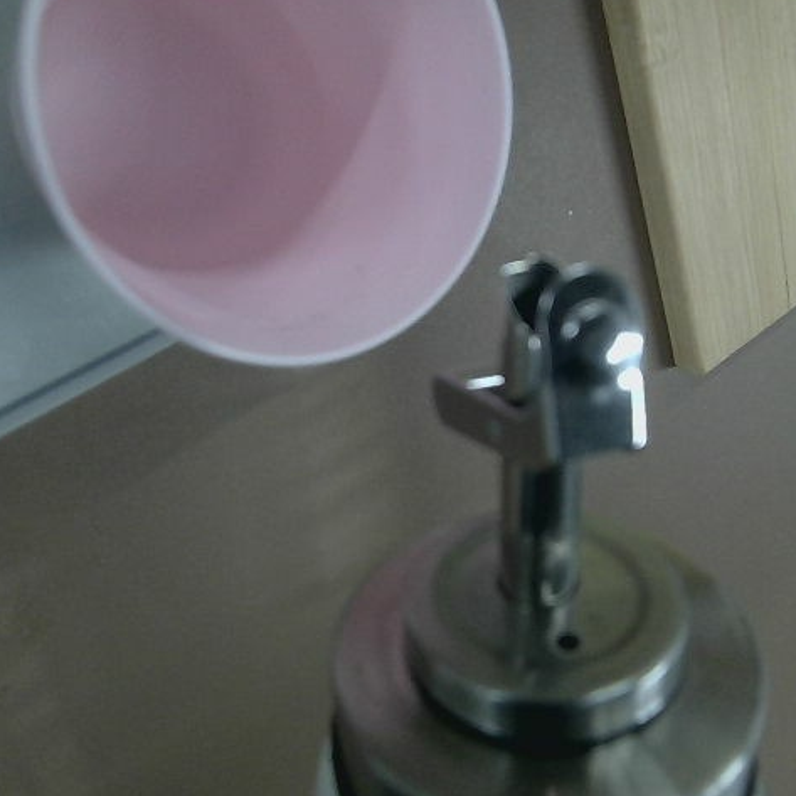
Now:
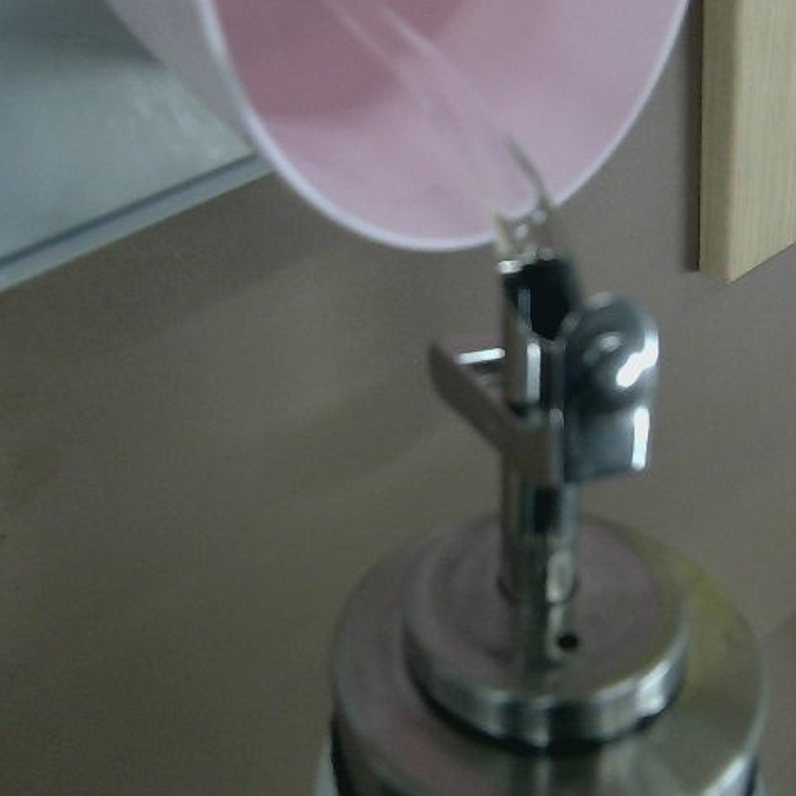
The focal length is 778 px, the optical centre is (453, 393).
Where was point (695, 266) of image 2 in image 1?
[671, 363]
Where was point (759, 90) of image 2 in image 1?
[694, 193]
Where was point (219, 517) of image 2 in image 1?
[218, 652]
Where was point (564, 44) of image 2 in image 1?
[424, 180]
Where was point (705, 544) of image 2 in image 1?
hidden
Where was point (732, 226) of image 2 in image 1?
[696, 319]
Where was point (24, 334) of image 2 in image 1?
[16, 489]
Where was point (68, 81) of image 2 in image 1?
[26, 264]
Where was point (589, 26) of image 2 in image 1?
[441, 162]
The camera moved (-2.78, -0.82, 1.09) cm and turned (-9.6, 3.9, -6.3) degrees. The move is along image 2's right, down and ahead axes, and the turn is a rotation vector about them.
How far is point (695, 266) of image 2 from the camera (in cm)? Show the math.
Same point in image 1: (671, 363)
Lens distortion: small
Without the rotation = (671, 363) rotated by (9.6, -3.9, 6.3) degrees = (627, 254)
Disparity in x = 627 − 695 = -68 px
Pixels from centre = 627 − 453 = 174 px
Depth = (focal length × move right − pixels from centre × move ahead) ÷ disparity = (778 × (-2.78) − 174 × 1.09) ÷ (-68) = (-2162.84 − 189.66) ÷ (-68) = -2352.5 ÷ (-68) = 34.6 cm
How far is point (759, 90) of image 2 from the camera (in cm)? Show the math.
Same point in image 1: (694, 193)
Lens distortion: small
Without the rotation = (694, 193) rotated by (9.6, -3.9, 6.3) degrees = (677, 79)
Disparity in x = 677 − 759 = -82 px
Pixels from centre = 677 − 453 = 224 px
Depth = (focal length × move right − pixels from centre × move ahead) ÷ disparity = (778 × (-2.78) − 224 × 1.09) ÷ (-82) = (-2162.84 − 244.16) ÷ (-82) = -2407 ÷ (-82) = 29.4 cm
